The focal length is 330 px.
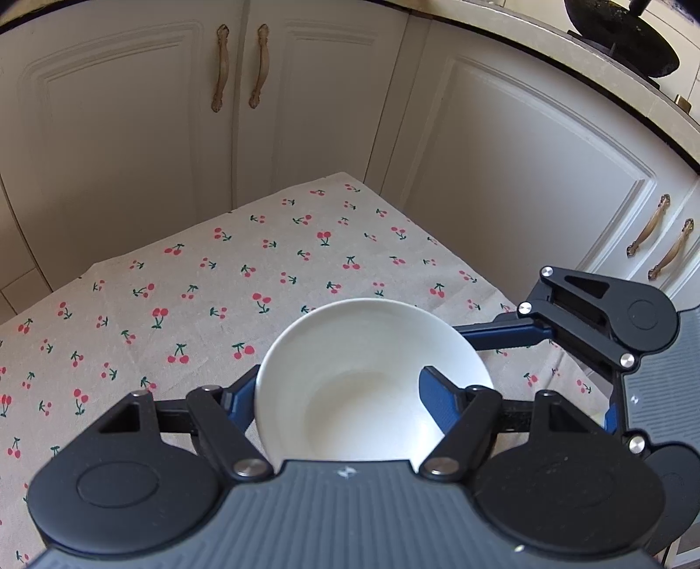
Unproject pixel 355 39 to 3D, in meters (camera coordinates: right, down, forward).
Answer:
(0.017, -0.476, 0.473)

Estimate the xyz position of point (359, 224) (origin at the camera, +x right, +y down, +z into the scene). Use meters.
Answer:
(0.012, -0.064, 0.299)

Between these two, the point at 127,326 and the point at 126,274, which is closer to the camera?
the point at 127,326

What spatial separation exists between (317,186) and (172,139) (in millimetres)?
268

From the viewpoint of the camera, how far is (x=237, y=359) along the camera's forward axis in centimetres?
19.3

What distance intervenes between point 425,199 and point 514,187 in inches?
8.91

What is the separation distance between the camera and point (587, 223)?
46.8cm

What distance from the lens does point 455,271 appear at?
0.282 metres

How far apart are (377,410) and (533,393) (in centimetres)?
13.9

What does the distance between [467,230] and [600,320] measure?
23.38 inches

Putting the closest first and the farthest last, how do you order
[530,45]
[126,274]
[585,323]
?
[585,323], [126,274], [530,45]

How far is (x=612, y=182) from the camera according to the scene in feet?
1.306

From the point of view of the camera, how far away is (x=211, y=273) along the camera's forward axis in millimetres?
230

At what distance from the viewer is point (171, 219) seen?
493 millimetres

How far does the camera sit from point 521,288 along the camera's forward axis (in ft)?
2.093

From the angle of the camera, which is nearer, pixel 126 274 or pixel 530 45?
pixel 126 274

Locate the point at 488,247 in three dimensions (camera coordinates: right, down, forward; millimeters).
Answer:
(309, -102, 659)

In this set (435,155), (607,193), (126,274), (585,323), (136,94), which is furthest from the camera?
(435,155)

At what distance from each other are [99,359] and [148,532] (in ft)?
0.609

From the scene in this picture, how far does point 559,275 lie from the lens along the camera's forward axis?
148 millimetres

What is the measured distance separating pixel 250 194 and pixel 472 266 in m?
0.507

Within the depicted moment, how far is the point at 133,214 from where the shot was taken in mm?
427

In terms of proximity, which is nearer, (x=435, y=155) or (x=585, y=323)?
(x=585, y=323)
